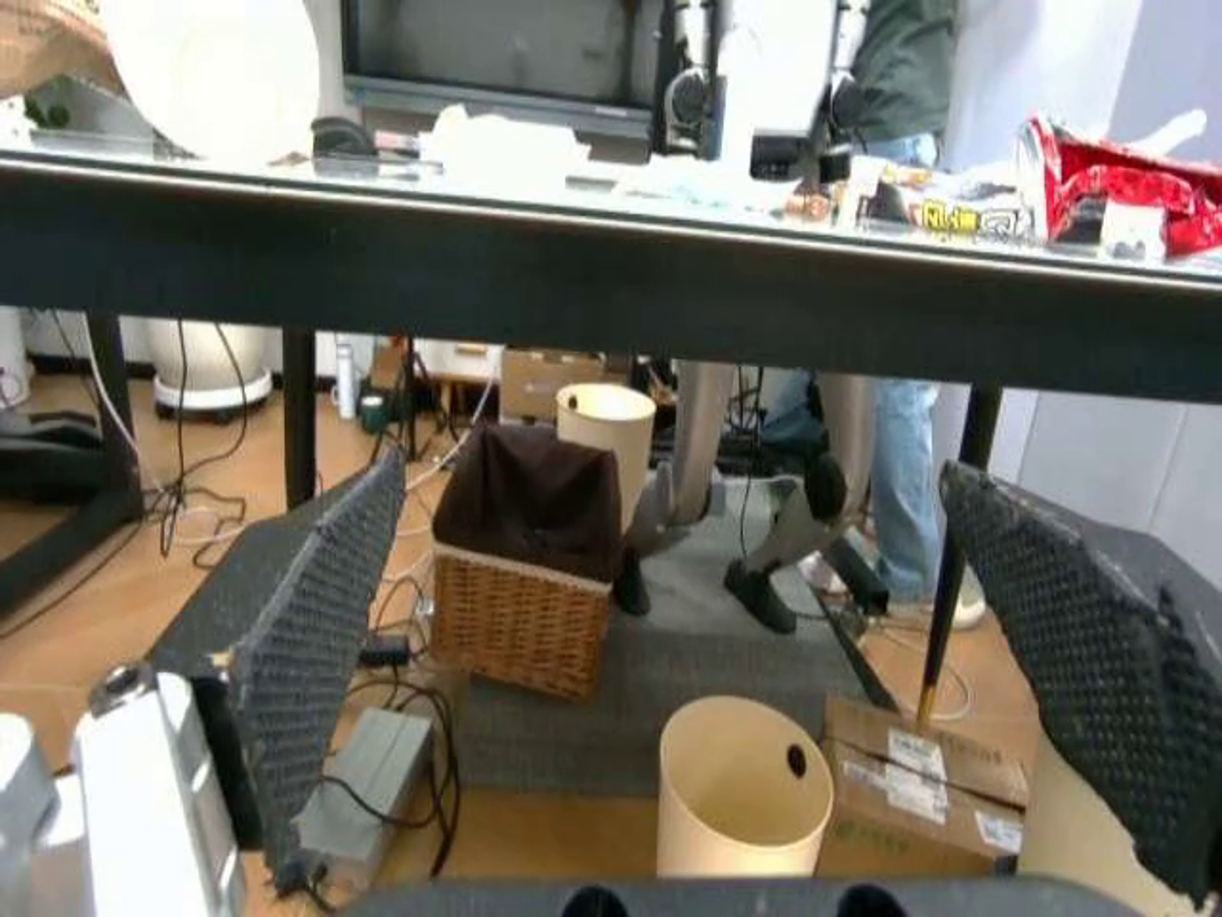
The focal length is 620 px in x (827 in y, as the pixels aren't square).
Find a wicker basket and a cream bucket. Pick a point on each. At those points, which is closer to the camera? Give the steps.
Wicker basket: at (520, 608), depth ≈ 107.2 cm
Cream bucket: at (743, 788), depth ≈ 91.9 cm
Depths: 91.9 < 107.2
Answer: cream bucket
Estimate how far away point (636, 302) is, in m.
0.27
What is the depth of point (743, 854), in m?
0.72
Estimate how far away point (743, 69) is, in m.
0.81
